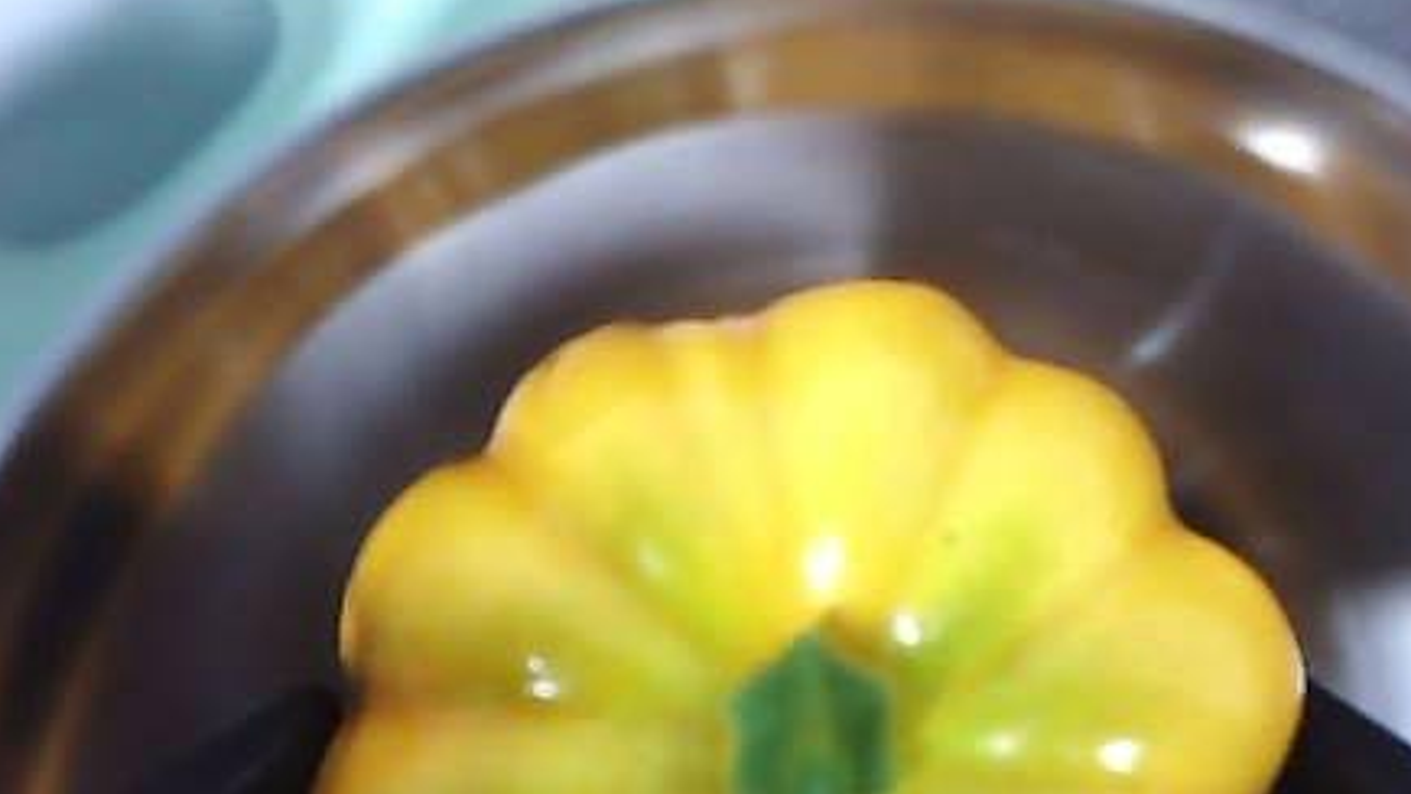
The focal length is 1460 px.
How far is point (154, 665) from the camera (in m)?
0.126
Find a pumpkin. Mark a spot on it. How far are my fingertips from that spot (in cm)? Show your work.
Where the fingertips would meet: at (805, 728), depth ≈ 12.3 cm
Pumpkin: at (817, 724), depth ≈ 8.7 cm
Forward = object depth - fingertip depth = 8.7 - 12.3 = -3.6 cm
Right of the fingertips ≈ 0.0 cm
Down from the fingertips ≈ -0.9 cm
Total distance = sqrt(forward^2 + right^2 + down^2) = sqrt((-3.6)^2 + 0.0^2 + (-0.9)^2) = 3.7 cm
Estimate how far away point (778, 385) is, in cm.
10.2
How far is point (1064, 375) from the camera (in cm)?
10.7
